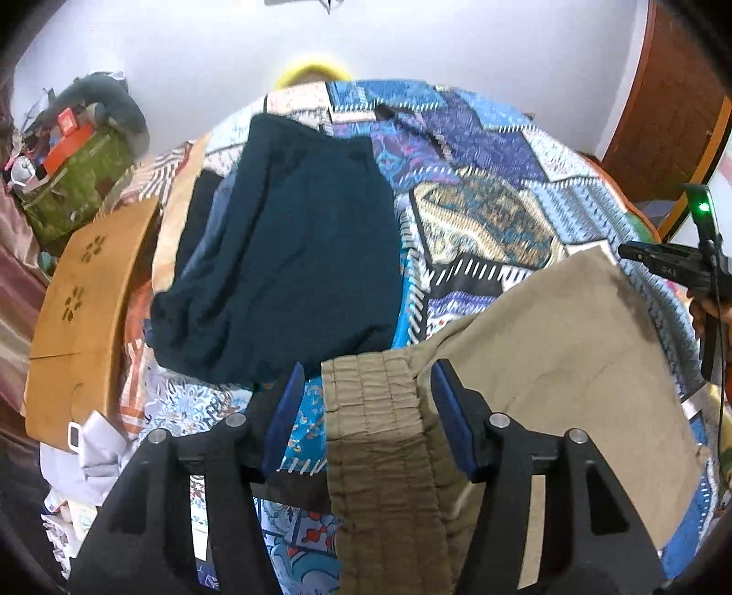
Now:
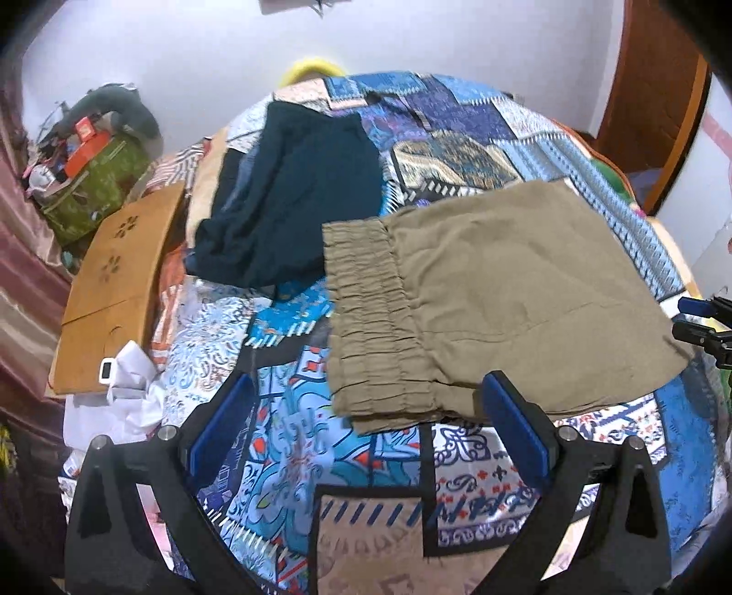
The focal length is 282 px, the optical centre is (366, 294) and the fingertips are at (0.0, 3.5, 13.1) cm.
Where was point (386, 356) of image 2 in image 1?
out of view
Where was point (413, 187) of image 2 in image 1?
[442, 262]
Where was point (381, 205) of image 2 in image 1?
[402, 296]
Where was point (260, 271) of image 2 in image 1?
[234, 366]
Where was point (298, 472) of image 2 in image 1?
out of view
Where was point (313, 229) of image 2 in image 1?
[306, 315]
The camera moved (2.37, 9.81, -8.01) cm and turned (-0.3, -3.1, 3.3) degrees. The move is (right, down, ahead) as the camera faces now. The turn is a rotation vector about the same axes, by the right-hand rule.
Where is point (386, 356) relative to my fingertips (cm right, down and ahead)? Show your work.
Match in image 1: out of view, so can't triangulate
Estimated depth ≈ 14.4 cm
Right of the camera = (x − centre x) × depth / focal length = (386 − 366) × 14.4 / 282 = 1.0 cm
Down from the camera = (y − centre y) × depth / focal length = (356 − 294) × 14.4 / 282 = 3.2 cm
Offset = (right, down, depth) − fingertips = (1.0, 3.2, 14.4) − (0.0, 3.5, 13.1) = (1.0, -0.3, 1.3) cm
Between the fingers? maybe
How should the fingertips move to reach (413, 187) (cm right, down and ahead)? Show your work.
Match in image 1: (442, 262)
Lens distortion: too large to triangulate
Estimated depth ≈ 32.5 cm
Right of the camera ≈ 5.8 cm
Down from the camera ≈ -13.2 cm
Offset = (right, down, depth) − fingertips = (5.8, -13.2, 32.5) − (0.0, 3.5, 13.1) = (5.8, -16.7, 19.4) cm
Between the fingers? no
